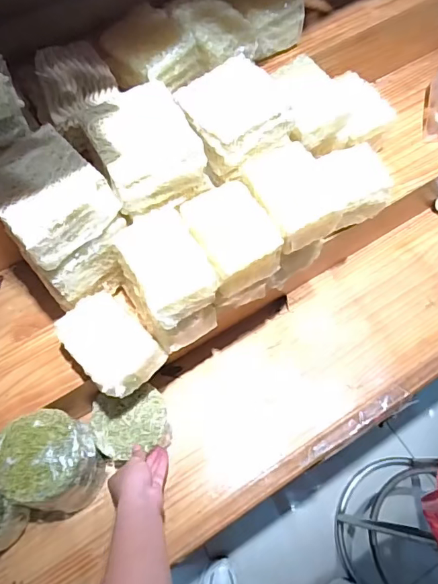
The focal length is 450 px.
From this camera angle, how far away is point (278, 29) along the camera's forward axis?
65.4 centimetres

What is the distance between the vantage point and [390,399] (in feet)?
2.24

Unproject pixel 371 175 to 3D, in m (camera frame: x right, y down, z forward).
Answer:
(0.223, -0.170, 0.663)

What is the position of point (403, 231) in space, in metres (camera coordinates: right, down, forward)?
(0.356, -0.117, 0.878)

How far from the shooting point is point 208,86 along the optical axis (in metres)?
0.58

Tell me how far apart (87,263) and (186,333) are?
15.4 cm

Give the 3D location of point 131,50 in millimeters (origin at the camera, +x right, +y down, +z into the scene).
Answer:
(-116, -318, 599)

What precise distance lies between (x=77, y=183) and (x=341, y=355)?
0.51m

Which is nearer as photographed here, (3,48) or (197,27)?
(197,27)

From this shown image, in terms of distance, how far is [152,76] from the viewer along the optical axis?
571 mm

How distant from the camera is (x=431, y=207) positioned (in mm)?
888

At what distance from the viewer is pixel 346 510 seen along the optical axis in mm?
1223

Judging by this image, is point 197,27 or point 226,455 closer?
point 197,27

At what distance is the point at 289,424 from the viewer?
727 mm

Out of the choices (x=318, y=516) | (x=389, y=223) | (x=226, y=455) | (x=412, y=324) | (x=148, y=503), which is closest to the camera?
(x=148, y=503)

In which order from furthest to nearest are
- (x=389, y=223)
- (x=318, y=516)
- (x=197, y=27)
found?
(x=318, y=516), (x=389, y=223), (x=197, y=27)

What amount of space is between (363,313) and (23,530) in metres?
0.64

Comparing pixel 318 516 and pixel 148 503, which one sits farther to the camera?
pixel 318 516

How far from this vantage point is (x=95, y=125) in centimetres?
53.5

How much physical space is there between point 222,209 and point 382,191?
26.7cm

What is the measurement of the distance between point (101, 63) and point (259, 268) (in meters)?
0.35

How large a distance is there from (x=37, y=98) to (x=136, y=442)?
49.1cm

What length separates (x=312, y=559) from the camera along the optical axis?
3.922ft
